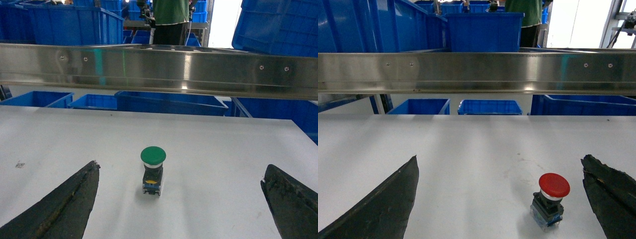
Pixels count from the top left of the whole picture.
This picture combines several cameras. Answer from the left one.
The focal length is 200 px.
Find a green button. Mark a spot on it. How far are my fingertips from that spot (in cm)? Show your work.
Where the fingertips would meet: at (180, 169), depth ~ 10.1 cm
Green button: at (153, 169), depth ~ 29.9 cm
Ahead = object depth - fingertip depth = 29.9 - 10.1 = 19.8 cm
Right of the fingertips ~ -2.4 cm
Down from the fingertips ~ 4.5 cm
Distance = sqrt(ahead**2 + right**2 + down**2) = sqrt(19.8**2 + (-2.4)**2 + 4.5**2) = 20.4 cm
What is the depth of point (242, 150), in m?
0.443
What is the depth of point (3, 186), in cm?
33.2
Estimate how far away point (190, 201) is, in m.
0.320
